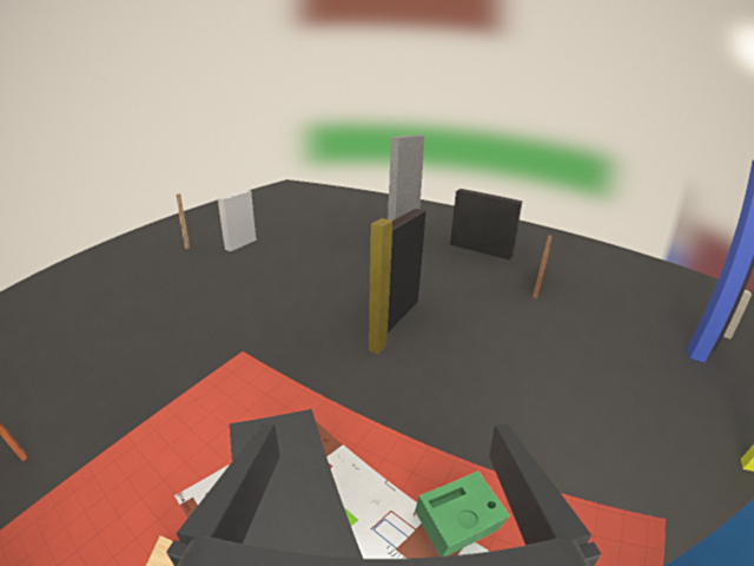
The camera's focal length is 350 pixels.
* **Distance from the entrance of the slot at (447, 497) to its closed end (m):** 0.014
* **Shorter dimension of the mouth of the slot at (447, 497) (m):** 0.010
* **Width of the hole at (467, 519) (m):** 0.023
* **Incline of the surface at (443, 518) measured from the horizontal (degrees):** 0
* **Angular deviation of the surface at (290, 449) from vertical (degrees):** 90
